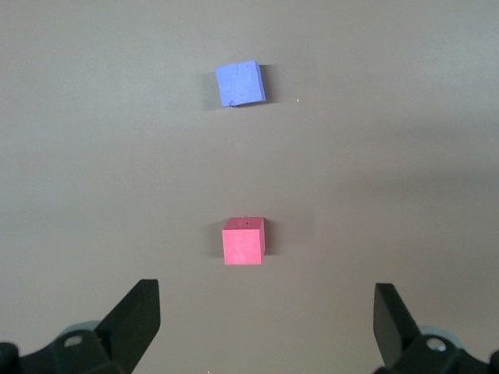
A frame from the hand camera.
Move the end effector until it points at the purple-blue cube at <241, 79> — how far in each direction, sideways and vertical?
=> Roughly 63 mm left and 155 mm up.
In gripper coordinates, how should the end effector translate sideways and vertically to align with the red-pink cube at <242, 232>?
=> Move 65 mm left and 78 mm down.
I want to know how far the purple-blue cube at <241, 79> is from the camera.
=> Roughly 533 mm from the viewpoint.
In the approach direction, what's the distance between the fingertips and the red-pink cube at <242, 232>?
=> Roughly 402 mm ahead of the tips.
